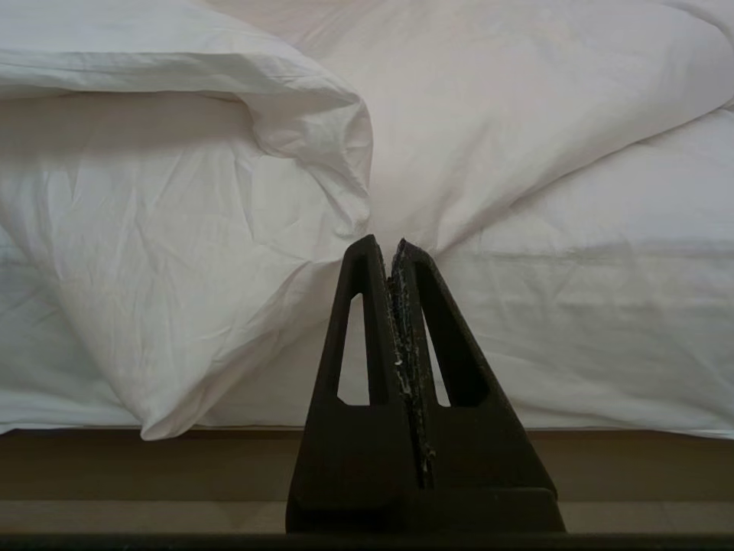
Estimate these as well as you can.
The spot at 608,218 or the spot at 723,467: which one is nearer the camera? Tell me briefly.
It's the spot at 608,218.
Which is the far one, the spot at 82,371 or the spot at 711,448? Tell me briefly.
The spot at 711,448 is further away.
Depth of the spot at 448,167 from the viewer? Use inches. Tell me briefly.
Somewhere near 15.7 in.
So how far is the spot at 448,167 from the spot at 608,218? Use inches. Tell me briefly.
That's roughly 6.0 in.
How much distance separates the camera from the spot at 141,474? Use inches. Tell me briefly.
About 28.9 in from the camera.
